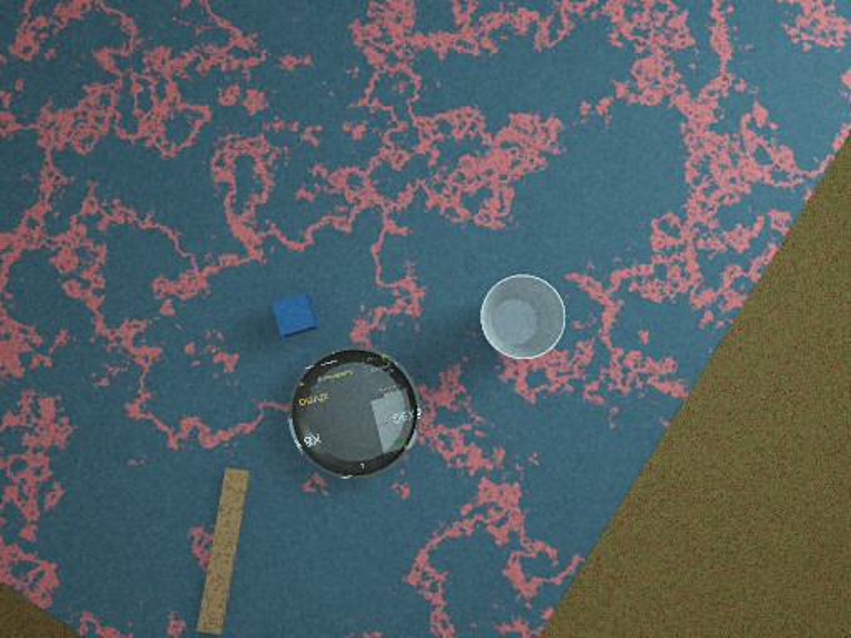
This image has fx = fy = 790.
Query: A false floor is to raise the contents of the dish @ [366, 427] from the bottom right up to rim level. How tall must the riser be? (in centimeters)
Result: approximately 1.6 centimetres
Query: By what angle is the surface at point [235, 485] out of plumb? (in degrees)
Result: approximately 90 degrees
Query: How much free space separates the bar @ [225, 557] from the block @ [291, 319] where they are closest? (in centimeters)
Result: approximately 14.3 centimetres
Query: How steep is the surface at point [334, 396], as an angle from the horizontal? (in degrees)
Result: approximately 0 degrees
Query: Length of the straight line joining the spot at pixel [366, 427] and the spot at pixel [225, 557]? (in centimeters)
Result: approximately 19.5 centimetres
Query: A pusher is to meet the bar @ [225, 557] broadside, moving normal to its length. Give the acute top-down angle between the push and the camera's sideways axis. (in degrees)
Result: approximately 10 degrees
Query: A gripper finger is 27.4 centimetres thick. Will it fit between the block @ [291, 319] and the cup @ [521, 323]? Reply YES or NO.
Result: NO
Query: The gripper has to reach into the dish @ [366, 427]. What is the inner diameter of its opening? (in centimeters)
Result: approximately 12.8 centimetres
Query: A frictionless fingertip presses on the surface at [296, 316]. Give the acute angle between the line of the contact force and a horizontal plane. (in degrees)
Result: approximately 90 degrees
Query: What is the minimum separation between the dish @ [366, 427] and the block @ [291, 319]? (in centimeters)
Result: approximately 2.8 centimetres
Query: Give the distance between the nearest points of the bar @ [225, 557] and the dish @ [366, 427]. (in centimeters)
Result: approximately 5.9 centimetres
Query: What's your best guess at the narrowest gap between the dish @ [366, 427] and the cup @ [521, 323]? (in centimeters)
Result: approximately 9.0 centimetres
